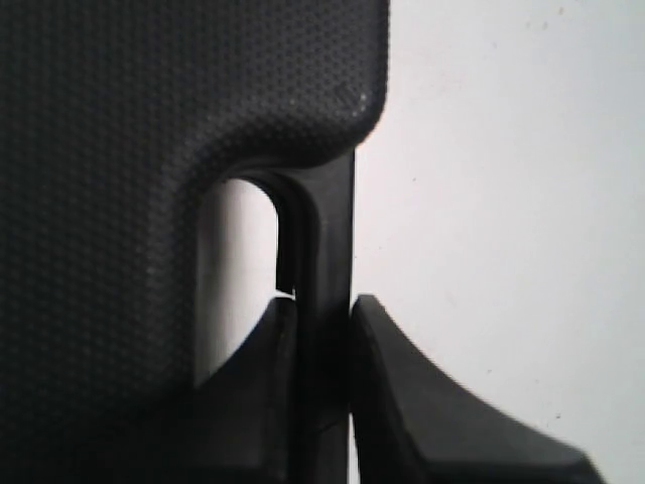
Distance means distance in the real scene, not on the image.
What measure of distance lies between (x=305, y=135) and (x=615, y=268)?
0.268m

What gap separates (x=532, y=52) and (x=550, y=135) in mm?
43

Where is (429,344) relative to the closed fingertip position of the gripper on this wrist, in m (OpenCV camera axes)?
(0.046, 0.022, 0.096)

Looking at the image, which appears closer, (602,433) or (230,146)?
(230,146)

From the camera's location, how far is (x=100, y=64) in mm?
78

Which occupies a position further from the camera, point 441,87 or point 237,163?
point 441,87

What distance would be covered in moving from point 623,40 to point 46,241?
1.066 feet

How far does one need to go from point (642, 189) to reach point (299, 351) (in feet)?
0.922

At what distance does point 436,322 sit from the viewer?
8.58 inches

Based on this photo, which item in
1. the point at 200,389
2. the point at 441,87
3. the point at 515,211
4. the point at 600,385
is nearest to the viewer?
the point at 200,389

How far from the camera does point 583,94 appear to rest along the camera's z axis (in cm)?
27.3

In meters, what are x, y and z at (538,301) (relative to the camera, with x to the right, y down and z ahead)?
(0.111, 0.042, 0.255)

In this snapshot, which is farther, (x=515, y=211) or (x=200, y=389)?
(x=515, y=211)

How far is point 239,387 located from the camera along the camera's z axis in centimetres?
7.5

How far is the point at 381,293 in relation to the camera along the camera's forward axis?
7.94 inches

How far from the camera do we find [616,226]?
0.949 feet

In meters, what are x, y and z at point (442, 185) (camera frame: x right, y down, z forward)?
(0.054, -0.015, 0.218)

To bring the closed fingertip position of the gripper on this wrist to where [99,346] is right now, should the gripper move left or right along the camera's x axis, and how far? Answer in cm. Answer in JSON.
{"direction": "left", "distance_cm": 3.8}

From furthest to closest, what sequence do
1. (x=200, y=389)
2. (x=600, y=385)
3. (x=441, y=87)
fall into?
(x=600, y=385) > (x=441, y=87) > (x=200, y=389)

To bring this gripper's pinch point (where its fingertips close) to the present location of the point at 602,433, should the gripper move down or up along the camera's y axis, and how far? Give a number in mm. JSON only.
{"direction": "down", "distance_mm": 90}

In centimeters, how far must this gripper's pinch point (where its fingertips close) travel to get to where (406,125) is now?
11.8

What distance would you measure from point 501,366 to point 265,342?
0.605 ft

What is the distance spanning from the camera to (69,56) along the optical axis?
0.077 m

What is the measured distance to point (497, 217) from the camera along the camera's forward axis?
237 millimetres

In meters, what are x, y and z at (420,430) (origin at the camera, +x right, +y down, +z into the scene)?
(0.013, 0.026, 0.063)

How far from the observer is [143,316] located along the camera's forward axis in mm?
82

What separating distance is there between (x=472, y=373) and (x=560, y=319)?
0.226 feet
